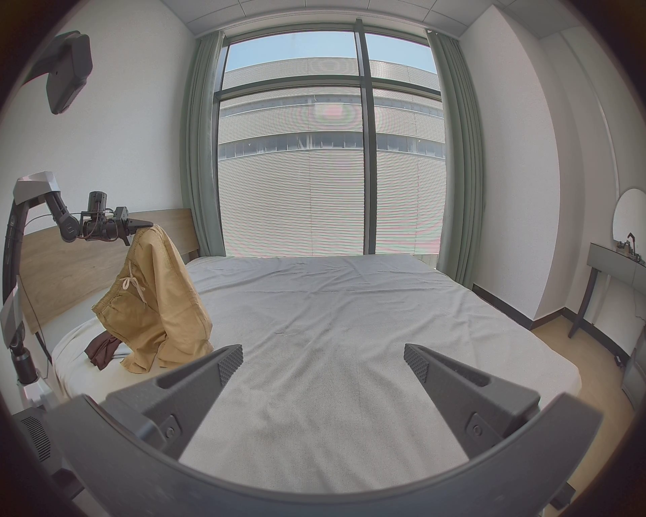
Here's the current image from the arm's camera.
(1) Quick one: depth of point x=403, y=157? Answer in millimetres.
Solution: Approx. 1293 millimetres
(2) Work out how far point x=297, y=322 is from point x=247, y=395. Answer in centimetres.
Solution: Approx. 30.3 centimetres
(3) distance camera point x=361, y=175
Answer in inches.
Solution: Approx. 56.7 inches
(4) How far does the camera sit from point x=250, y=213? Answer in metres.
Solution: Approx. 1.495 metres
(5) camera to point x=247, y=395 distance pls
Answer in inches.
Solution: Approx. 12.5 inches
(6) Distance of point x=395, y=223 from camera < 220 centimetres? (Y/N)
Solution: Y
